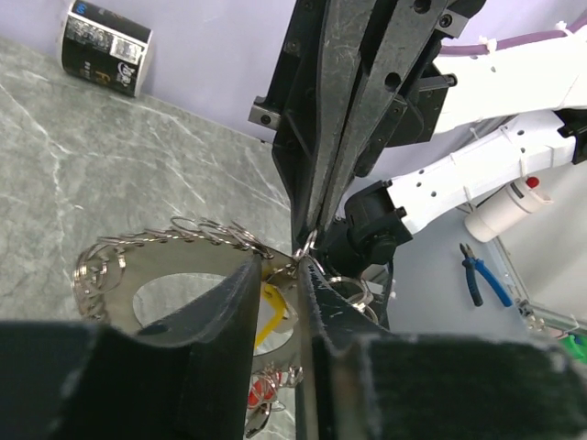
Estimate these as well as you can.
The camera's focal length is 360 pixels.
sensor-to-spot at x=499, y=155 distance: 0.398 m
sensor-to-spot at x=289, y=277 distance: 0.152 m
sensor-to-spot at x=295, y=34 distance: 0.171 m
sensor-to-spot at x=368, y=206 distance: 0.460 m
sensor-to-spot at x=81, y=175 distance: 0.437 m
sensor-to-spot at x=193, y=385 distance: 0.054 m
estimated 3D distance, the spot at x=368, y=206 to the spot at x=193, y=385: 0.424 m
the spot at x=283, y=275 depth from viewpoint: 0.152 m
